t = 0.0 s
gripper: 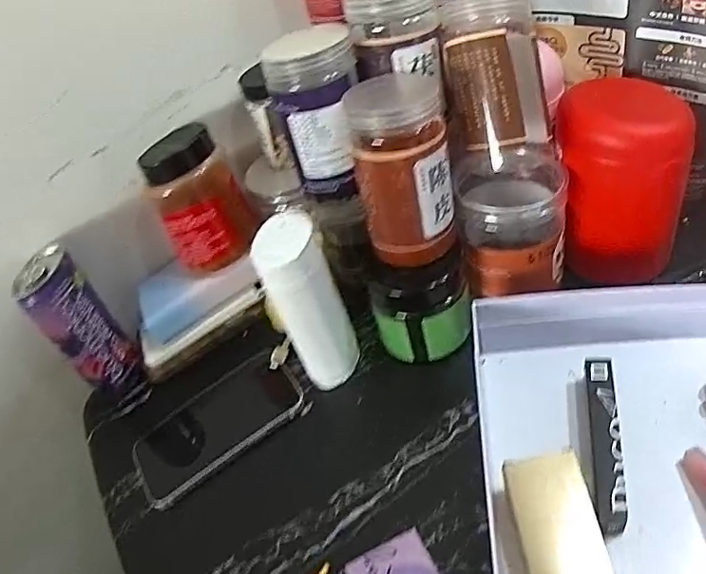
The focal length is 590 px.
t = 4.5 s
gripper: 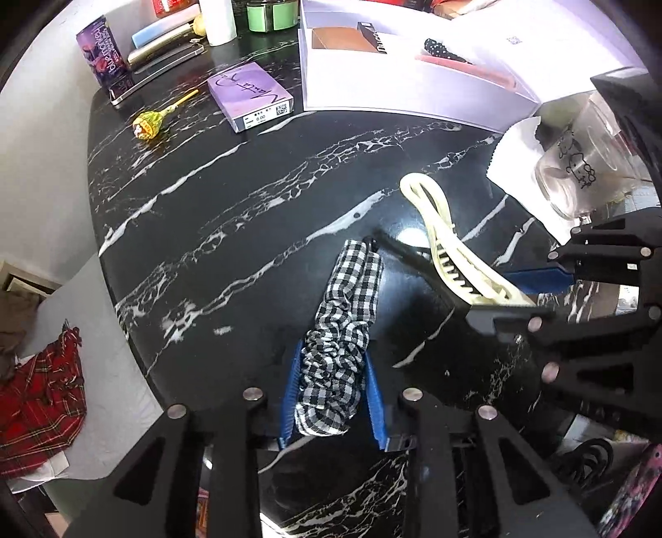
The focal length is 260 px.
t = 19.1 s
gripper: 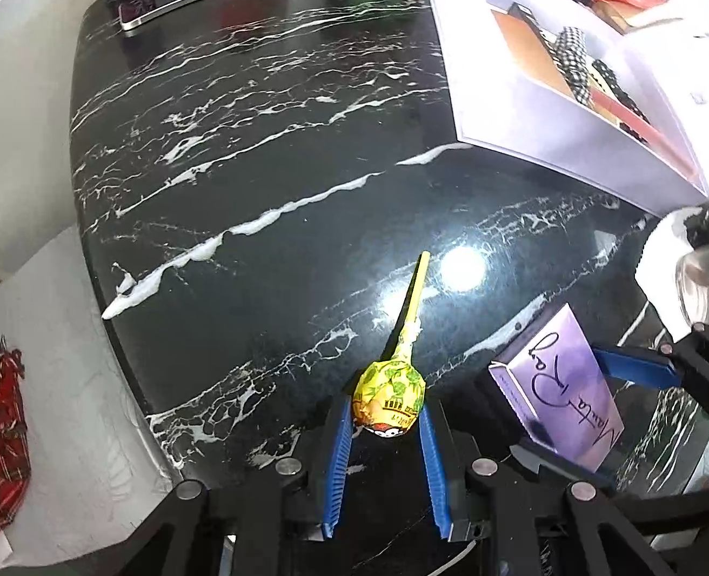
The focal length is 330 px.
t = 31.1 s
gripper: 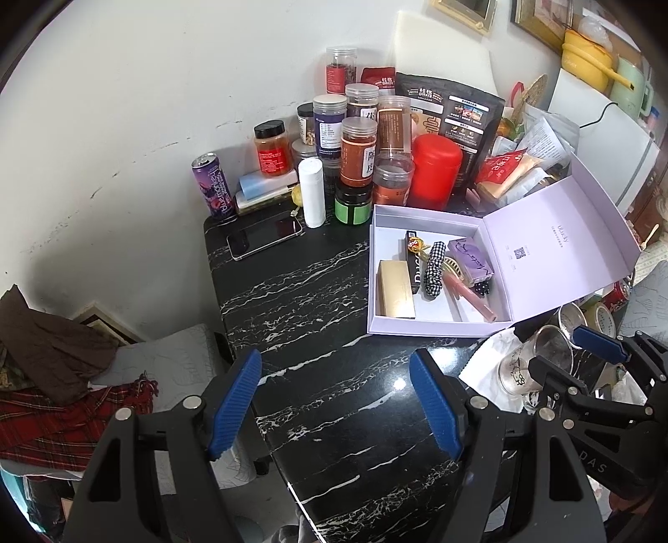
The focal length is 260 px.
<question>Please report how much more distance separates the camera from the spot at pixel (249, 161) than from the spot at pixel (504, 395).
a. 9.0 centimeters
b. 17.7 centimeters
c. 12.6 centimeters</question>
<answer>b</answer>
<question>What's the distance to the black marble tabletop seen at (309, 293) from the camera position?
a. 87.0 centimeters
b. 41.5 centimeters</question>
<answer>b</answer>
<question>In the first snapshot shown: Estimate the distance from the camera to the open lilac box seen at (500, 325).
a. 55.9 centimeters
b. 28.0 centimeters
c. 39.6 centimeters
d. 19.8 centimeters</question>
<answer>c</answer>
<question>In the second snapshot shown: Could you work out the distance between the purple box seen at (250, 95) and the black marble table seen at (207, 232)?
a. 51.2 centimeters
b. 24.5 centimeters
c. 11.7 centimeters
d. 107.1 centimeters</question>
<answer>c</answer>
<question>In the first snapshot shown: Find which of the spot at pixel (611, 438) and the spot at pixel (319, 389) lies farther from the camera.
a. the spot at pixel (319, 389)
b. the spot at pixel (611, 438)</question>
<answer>a</answer>
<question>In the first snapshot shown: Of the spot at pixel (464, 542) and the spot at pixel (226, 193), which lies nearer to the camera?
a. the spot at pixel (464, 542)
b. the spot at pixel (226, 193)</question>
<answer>a</answer>
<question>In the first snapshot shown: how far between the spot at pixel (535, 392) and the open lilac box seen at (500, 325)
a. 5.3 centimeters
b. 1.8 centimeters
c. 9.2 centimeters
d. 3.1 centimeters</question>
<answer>a</answer>
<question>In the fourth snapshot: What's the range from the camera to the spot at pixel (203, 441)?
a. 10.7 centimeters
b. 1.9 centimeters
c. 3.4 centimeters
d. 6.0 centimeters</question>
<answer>d</answer>
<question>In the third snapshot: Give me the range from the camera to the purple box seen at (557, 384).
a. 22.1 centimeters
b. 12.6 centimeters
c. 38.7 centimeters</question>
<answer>b</answer>
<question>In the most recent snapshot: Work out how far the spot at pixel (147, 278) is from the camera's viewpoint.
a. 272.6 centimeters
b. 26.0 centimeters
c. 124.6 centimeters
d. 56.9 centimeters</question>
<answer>d</answer>
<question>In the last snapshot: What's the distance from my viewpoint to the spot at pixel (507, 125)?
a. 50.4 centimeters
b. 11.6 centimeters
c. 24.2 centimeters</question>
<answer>a</answer>
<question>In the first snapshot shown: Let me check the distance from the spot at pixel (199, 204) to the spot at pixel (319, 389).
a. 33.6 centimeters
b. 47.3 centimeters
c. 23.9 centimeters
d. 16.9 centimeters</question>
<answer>d</answer>
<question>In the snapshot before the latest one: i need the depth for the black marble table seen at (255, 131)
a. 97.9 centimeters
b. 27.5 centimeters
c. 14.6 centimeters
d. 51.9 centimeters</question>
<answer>c</answer>
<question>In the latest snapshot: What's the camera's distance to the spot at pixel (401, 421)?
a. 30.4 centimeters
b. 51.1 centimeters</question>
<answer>a</answer>
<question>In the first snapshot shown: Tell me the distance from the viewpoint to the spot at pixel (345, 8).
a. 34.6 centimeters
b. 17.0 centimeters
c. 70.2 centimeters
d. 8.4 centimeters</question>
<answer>a</answer>
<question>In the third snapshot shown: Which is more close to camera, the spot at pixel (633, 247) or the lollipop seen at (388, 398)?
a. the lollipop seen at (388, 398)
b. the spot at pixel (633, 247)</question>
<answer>a</answer>
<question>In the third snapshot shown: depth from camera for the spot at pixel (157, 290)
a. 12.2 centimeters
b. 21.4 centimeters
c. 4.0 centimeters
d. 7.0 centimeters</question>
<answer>a</answer>
